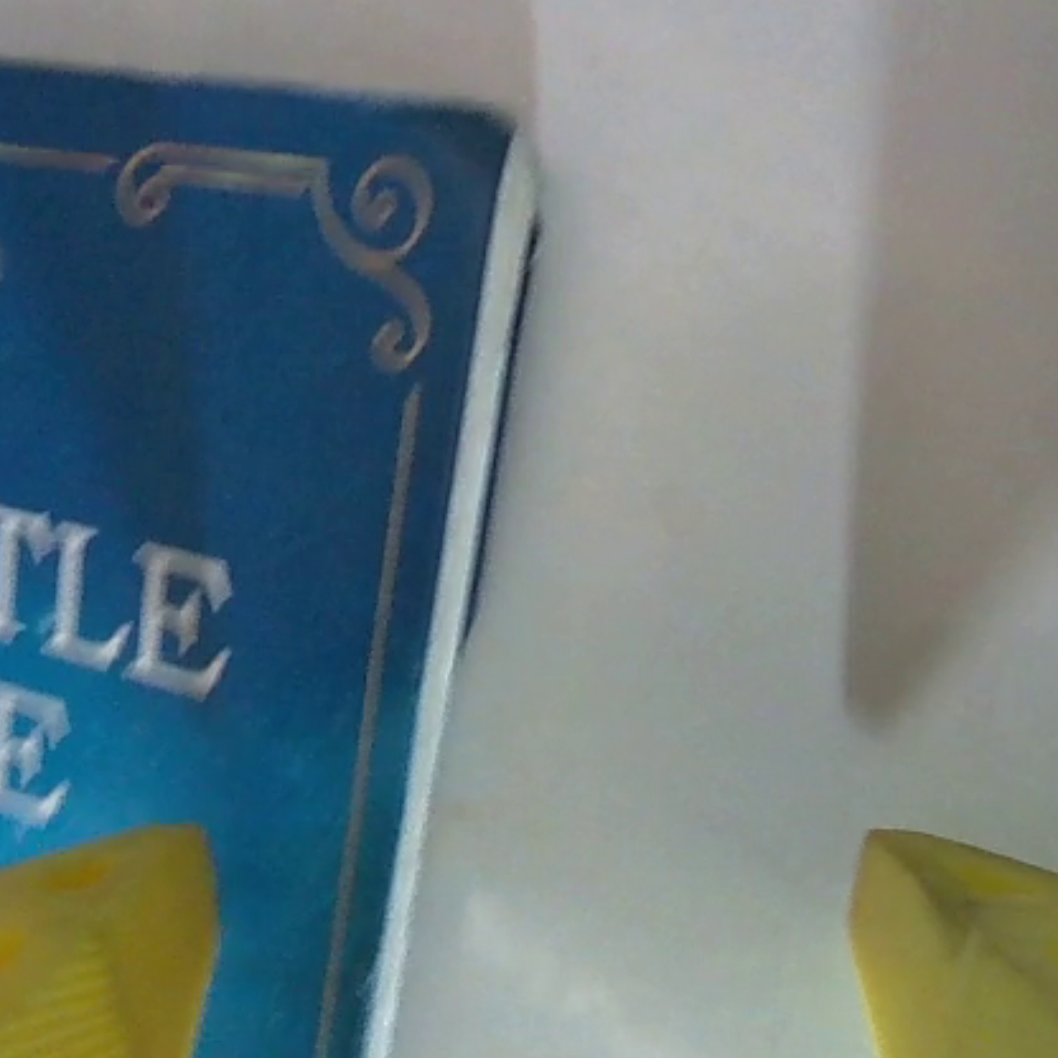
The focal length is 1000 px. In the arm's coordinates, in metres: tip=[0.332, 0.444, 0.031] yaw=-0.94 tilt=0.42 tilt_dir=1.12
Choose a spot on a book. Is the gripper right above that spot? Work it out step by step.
Book: pixel (97, 471)
Where the gripper would land: (558, 828)
Gap right in the picture ≈ -0.044 m
Gap up in the picture ≈ 0.038 m
Picture right, in the arm's axes = (cos(yaw), sin(yaw)) = (cos(-0.94), sin(-0.94)) = (0.590, -0.808)
Picture up, in the arm's axes = (-sin(yaw), cos(yaw)) = (0.808, 0.590)
Move = gap right × picture right + gap up × picture up = -0.044 × (0.590, -0.808) + 0.038 × (0.808, 0.590) = (0.005, 0.058) m
New position = tip + move = (0.332, 0.444) + (0.005, 0.058) = (0.337, 0.502) m
Distance to move = √(0.005² + 0.058²) = 0.058 m
Lined up (within 0.02 m)? 0.058 ≥ 0.02, so no
